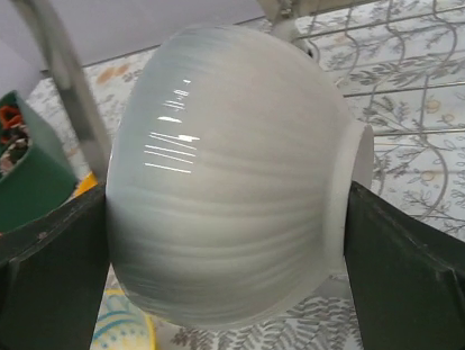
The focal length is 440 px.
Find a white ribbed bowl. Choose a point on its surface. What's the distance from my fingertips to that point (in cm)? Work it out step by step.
Where the fingertips would meet: at (228, 192), depth ≈ 14.9 cm
White ribbed bowl: at (240, 150), depth ≈ 12.3 cm
Ahead = object depth − fingertip depth = 12.3 − 14.9 = -2.6 cm
Right of the fingertips ≈ 0.4 cm
Down from the fingertips ≈ -1.5 cm
Total distance = √(ahead² + right² + down²) = √((-2.6)² + 0.4² + (-1.5)²) = 3.0 cm
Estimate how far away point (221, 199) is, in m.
0.120
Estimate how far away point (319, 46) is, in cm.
48.9
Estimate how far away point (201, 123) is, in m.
0.123
